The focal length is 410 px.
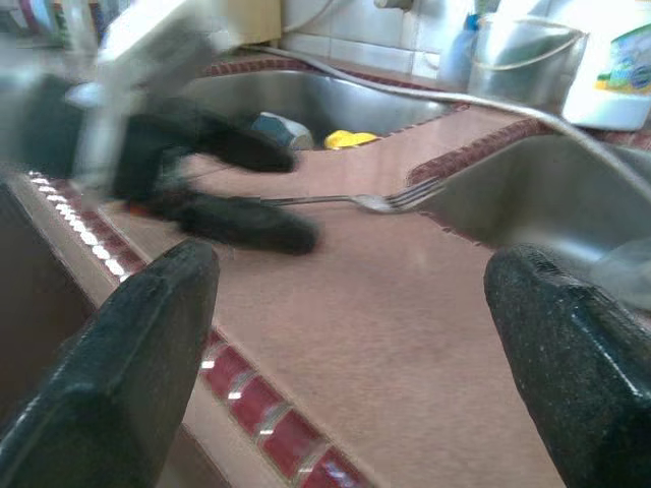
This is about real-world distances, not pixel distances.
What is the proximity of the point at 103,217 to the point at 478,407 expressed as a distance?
0.782 ft

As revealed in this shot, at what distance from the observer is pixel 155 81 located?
180 millimetres

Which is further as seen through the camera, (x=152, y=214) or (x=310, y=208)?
(x=310, y=208)

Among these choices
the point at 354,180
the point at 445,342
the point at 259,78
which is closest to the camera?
the point at 445,342

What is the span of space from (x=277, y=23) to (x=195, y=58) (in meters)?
0.73

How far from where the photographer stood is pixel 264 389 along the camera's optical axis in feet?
0.51

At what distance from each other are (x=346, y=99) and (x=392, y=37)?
0.427 ft

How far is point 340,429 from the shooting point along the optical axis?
141 mm

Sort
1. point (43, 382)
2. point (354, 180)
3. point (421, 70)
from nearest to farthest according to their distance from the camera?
point (43, 382) → point (354, 180) → point (421, 70)

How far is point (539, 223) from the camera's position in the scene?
509mm

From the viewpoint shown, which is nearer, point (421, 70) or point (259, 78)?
point (421, 70)

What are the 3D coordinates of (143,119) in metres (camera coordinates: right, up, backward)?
(-0.081, 0.054, -0.182)

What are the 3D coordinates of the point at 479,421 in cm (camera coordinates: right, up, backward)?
(5.4, -6.4, -14.4)

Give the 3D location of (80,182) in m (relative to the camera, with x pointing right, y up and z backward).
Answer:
(-0.116, 0.027, -0.194)

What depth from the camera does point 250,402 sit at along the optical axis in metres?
0.15

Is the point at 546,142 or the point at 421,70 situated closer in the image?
the point at 546,142

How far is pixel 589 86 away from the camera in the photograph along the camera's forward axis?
0.43 meters

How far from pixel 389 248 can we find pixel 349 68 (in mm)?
560

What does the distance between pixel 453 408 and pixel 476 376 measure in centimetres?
1.9

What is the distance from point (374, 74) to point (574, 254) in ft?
1.33

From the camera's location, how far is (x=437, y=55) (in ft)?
2.10

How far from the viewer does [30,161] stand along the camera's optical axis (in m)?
0.18

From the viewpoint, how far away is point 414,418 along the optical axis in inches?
5.68
